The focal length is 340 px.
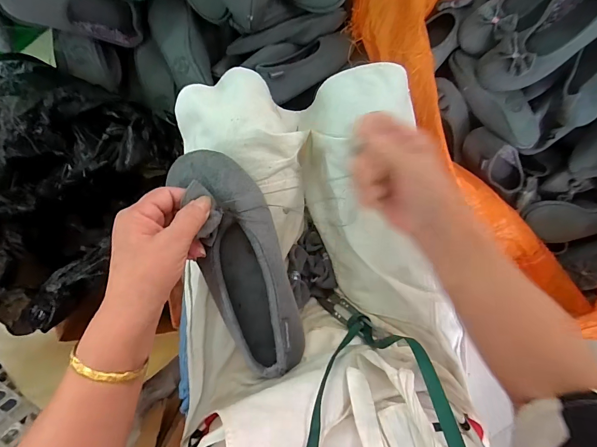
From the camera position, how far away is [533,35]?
24.08 inches

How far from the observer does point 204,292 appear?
382mm

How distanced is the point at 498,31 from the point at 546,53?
0.100 m

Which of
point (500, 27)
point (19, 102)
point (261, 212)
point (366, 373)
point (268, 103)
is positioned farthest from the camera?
point (500, 27)

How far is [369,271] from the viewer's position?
0.399 metres

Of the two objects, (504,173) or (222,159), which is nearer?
(222,159)

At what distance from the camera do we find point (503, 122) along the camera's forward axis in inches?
25.72

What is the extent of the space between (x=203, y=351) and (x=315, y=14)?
59.7cm

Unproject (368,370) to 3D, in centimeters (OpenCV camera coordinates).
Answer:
(6.4, 13.4, 31.1)

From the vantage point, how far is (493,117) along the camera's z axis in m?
0.660

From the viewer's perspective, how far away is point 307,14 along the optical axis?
0.622m

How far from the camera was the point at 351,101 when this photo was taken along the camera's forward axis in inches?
15.55

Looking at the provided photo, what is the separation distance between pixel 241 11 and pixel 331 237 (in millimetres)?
414

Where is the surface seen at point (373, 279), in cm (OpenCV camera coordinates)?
(8.9, 6.5, 39.7)

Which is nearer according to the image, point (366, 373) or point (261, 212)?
point (366, 373)

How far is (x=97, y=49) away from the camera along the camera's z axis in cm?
64.6

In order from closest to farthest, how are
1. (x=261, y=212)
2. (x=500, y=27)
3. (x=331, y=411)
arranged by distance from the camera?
(x=331, y=411) < (x=261, y=212) < (x=500, y=27)

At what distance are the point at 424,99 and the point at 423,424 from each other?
0.504 m

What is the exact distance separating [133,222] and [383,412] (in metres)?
0.242

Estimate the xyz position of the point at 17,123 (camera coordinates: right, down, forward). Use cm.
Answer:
(-43.5, -15.7, 52.7)

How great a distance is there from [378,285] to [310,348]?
0.106 meters

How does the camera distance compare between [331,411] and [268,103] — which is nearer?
[331,411]

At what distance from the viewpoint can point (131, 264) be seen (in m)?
0.275
